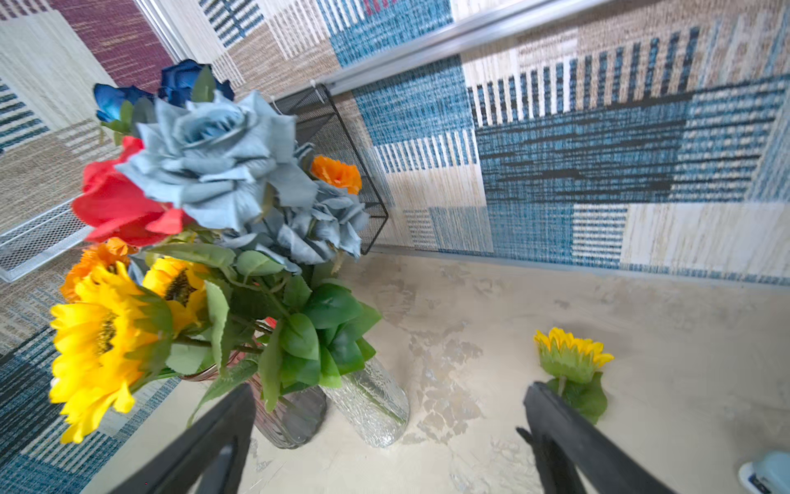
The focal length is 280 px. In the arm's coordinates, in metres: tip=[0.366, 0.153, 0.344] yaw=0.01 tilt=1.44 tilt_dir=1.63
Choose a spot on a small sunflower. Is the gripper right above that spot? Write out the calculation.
Small sunflower: pixel (174, 280)
Spot straight below the gripper: below the picture
Gap right in the picture ≈ -0.179 m
Gap up in the picture ≈ 0.115 m
Picture right, in the arm's axes = (cos(yaw), sin(yaw)) = (cos(0.01), sin(0.01)) = (1.000, 0.010)
Picture up, in the arm's axes = (-sin(yaw), cos(yaw)) = (-0.010, 1.000)
Move = gap right × picture right + gap up × picture up = -0.179 × (1.000, 0.010) + 0.115 × (-0.010, 1.000) = (-0.180, 0.113) m
Goal = tip + move = (0.366, 0.153) + (-0.180, 0.113) = (0.186, 0.266) m
Length of the move = √((-0.180)² + 0.113²) = 0.213 m
Lined up (within 0.02 m)? 0.213 ≥ 0.02, so no
